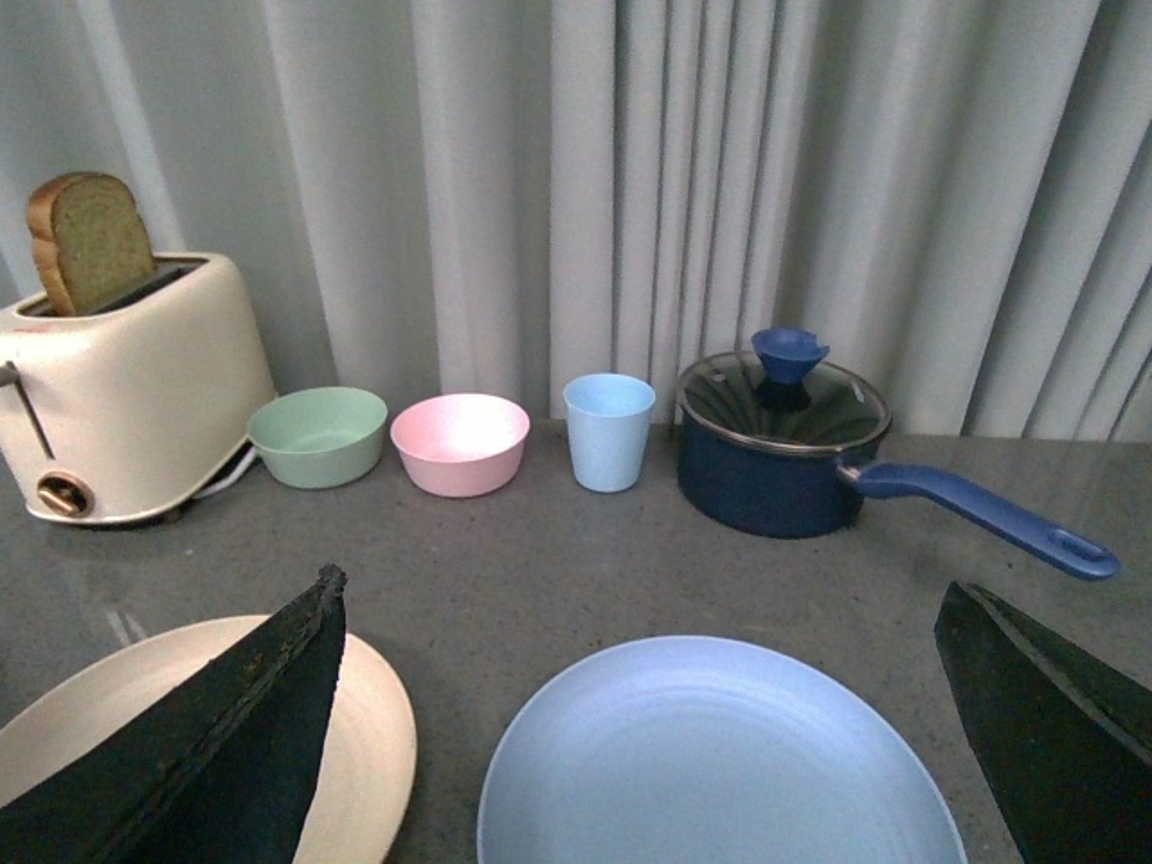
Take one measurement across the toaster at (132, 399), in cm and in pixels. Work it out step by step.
Real size ≈ 15.5 cm
Edges: (103, 311), (170, 510)
Size in the image = √((170 − 103)² + (510 − 311)²) = 210 px
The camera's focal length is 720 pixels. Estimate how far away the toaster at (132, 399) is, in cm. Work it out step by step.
Distance = focal length × real size ÷ size in the image = 720 × 15.5 ÷ 210 = 53.1 cm
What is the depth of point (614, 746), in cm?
38.7
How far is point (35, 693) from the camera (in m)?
0.424
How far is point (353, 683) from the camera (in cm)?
39.9
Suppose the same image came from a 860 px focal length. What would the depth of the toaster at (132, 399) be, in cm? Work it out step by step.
Distance = focal length × real size ÷ size in the image = 860 × 15.5 ÷ 210 = 63.5 cm
